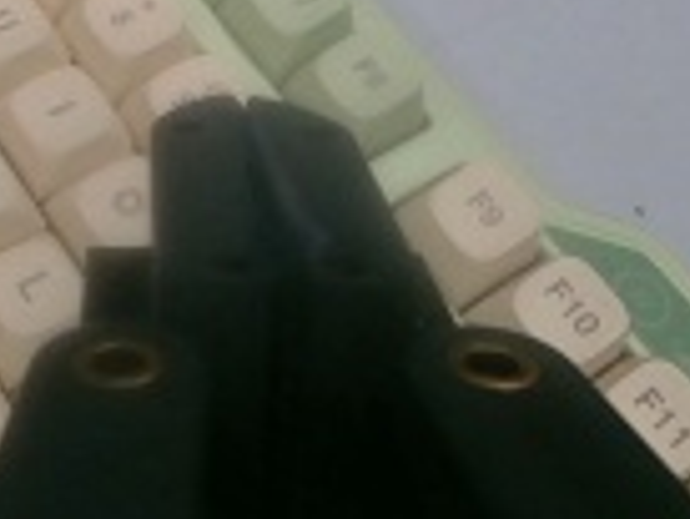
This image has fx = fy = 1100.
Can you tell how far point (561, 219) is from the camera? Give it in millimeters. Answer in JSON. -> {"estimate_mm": 187}
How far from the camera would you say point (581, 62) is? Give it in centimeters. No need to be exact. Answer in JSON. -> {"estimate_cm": 26}
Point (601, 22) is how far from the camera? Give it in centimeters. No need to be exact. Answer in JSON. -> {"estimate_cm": 26}
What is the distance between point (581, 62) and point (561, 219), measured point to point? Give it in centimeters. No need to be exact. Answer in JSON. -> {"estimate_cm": 8}
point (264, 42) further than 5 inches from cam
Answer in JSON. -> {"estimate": true}
